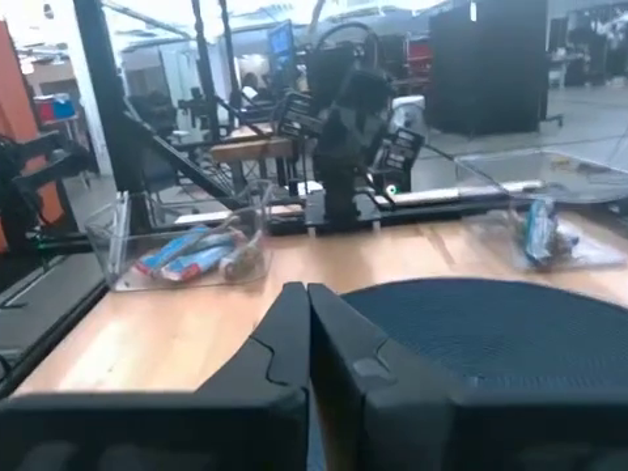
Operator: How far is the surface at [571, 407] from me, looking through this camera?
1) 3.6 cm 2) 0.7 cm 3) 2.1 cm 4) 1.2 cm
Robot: 1
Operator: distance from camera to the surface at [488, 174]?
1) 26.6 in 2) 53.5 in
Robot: 1
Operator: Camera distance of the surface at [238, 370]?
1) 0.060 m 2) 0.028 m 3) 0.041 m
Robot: 1
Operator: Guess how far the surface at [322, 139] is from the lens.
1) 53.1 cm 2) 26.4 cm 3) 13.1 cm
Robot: 1
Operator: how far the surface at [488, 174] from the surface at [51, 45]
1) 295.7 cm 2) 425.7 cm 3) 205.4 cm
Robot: 2
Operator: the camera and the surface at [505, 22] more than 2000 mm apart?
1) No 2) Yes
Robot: 2
